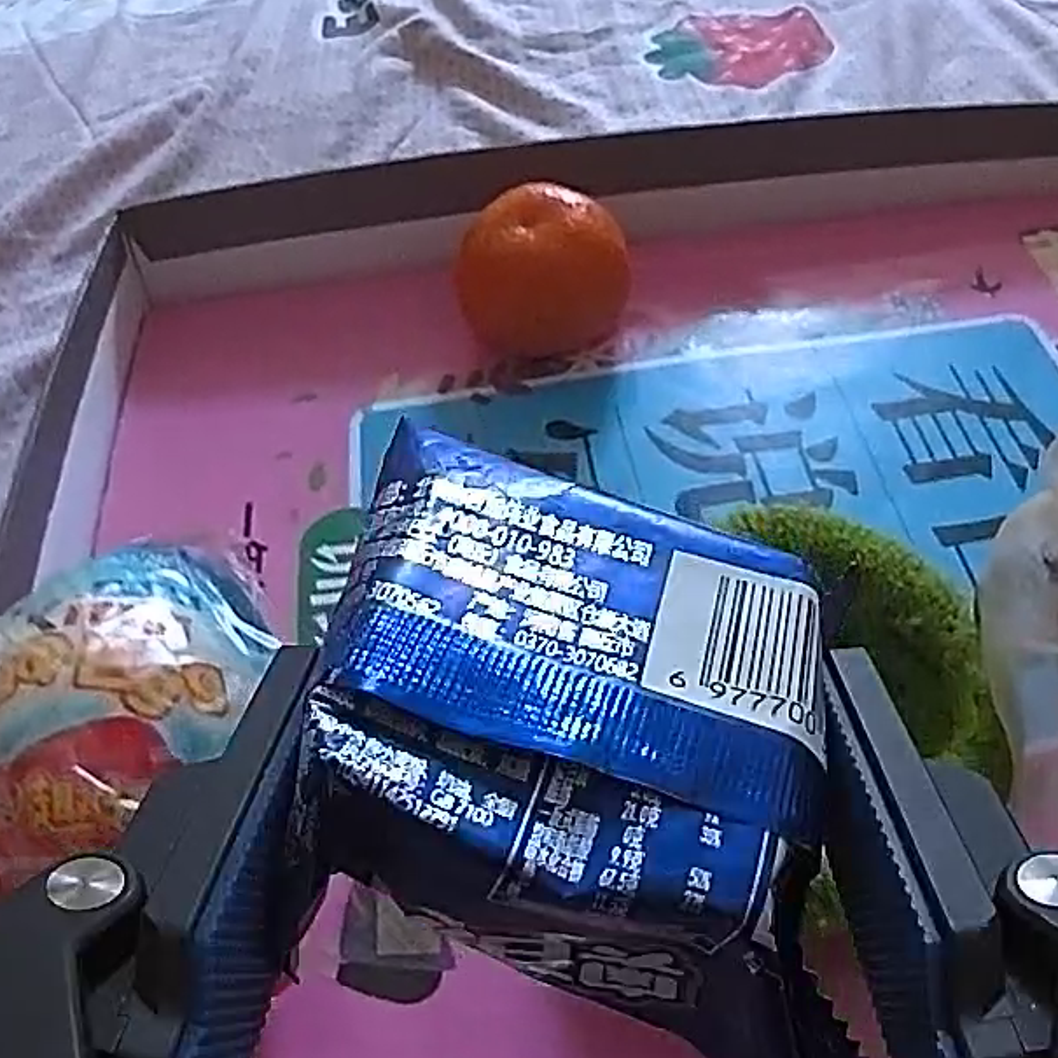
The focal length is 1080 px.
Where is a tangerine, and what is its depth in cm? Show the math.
Position in the image: (546, 257)
Edge pixels: (453, 270), (630, 270)
Span in pixels = 630 - 453 = 177 px
True span: about 4.0 cm
Depth = focal length * true span / span in pixels = 1080 * 4.0 / 177 = 24.4 cm
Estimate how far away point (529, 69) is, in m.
0.360
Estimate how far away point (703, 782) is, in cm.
9.4
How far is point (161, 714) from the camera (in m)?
0.134
